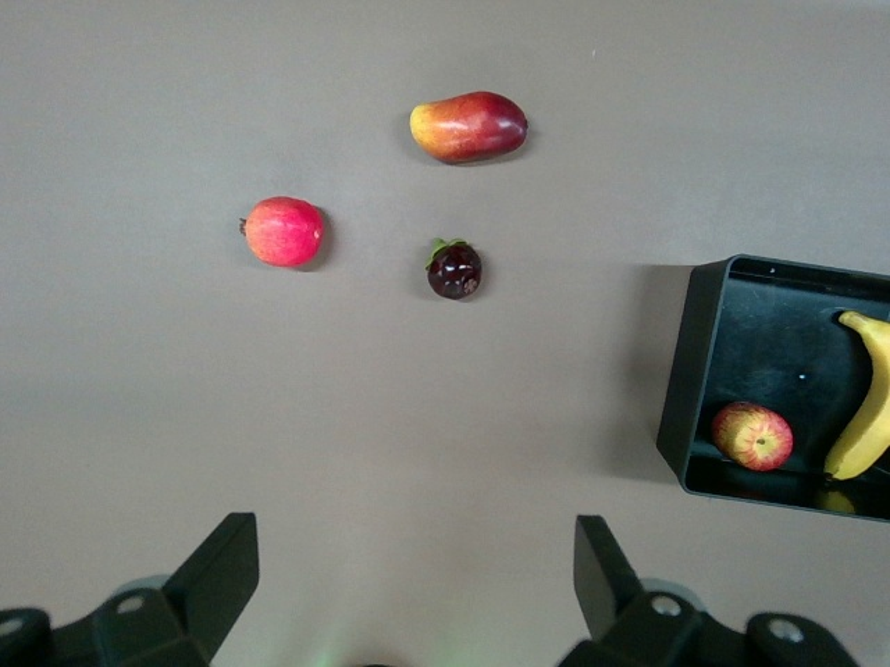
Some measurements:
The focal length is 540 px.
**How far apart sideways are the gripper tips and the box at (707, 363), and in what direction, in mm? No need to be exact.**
259 right

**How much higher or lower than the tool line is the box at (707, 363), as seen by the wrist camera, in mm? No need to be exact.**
8 up

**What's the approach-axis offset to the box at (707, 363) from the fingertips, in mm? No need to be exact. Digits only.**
358

